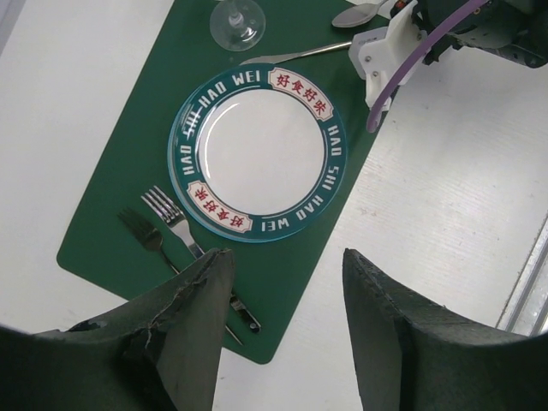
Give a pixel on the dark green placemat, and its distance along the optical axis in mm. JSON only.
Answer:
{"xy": [144, 111], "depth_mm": 473}

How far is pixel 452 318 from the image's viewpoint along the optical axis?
0.08 metres

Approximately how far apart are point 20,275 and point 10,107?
0.22 m

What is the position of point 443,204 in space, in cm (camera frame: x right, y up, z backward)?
(20.6, 0.2, -44.4)

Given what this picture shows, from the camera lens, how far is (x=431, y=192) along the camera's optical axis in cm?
44.5

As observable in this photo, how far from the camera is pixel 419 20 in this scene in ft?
1.10

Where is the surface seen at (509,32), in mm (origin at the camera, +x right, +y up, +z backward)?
(172, 127, -263)

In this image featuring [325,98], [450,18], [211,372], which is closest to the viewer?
[211,372]

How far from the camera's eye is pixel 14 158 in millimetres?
486

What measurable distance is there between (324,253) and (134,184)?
252 millimetres

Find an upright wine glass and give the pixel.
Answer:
[237,19]

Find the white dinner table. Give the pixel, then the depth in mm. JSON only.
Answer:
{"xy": [452, 188], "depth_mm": 443}

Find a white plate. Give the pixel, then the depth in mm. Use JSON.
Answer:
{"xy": [264, 145], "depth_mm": 448}

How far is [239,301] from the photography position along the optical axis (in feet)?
1.49

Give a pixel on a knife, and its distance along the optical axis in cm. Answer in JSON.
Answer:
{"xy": [298, 53], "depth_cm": 45.7}

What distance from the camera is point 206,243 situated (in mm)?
462

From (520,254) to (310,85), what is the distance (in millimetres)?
325

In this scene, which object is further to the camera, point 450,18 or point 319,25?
point 319,25

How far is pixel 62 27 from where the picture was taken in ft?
1.59

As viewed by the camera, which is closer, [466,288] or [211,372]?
[211,372]

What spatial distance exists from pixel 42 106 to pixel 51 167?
0.08 metres

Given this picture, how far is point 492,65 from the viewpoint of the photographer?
1.449 ft
